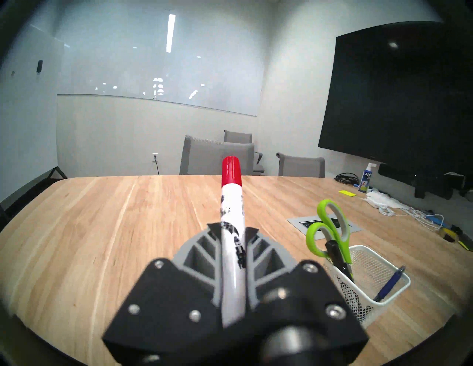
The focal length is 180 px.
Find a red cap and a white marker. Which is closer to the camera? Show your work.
Red cap: pixel (230, 164), depth ≈ 16.5 cm
White marker: pixel (232, 215), depth ≈ 11.5 cm
Comparison: 11.5 < 16.5
Closer: white marker
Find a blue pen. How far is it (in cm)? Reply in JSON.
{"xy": [398, 273], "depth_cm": 19.1}
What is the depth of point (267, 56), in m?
2.461
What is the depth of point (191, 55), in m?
2.159
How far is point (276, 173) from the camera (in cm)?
229.1
